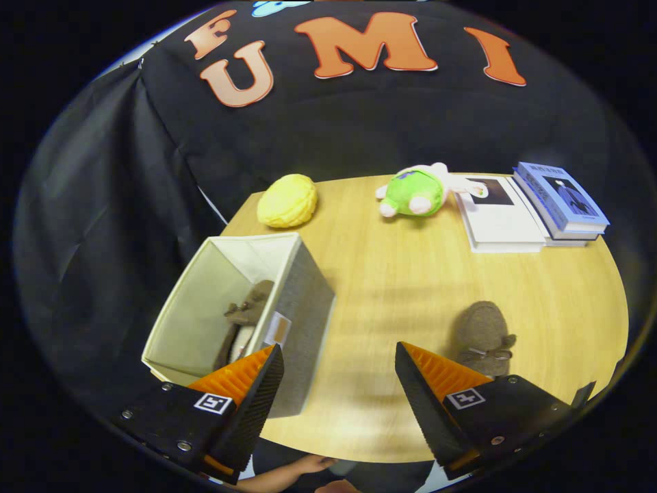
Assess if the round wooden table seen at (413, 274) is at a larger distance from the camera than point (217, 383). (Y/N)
Y.
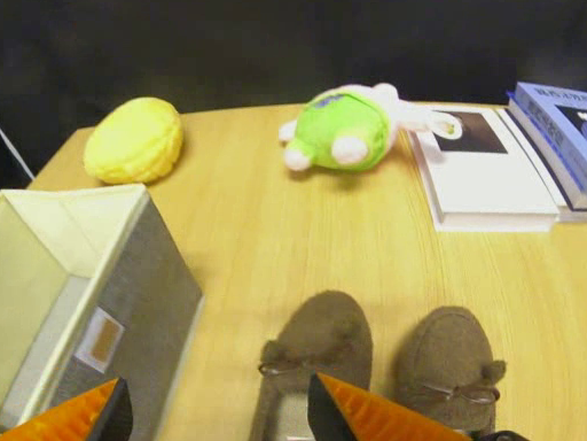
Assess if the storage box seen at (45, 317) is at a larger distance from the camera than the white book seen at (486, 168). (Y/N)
N.
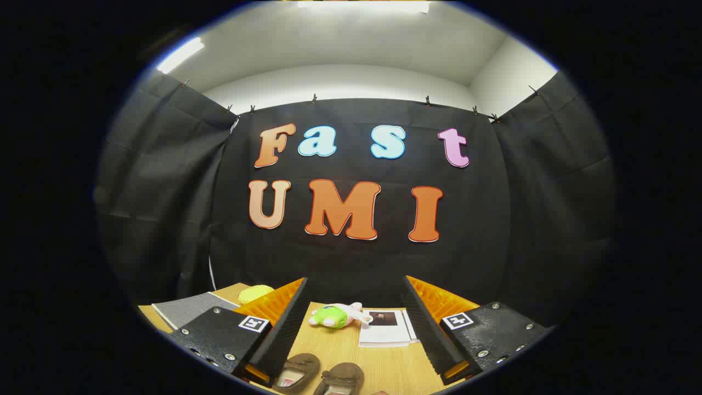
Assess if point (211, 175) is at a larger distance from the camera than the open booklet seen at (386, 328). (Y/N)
Y.
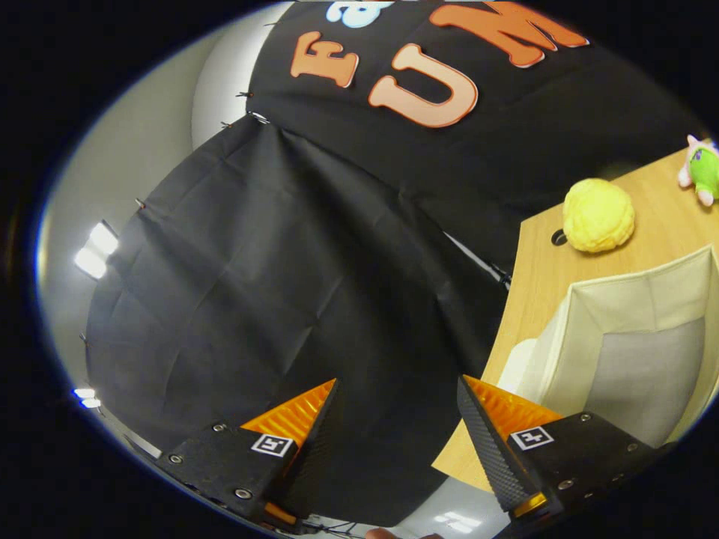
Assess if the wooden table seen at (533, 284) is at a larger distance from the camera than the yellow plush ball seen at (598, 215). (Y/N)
Y.
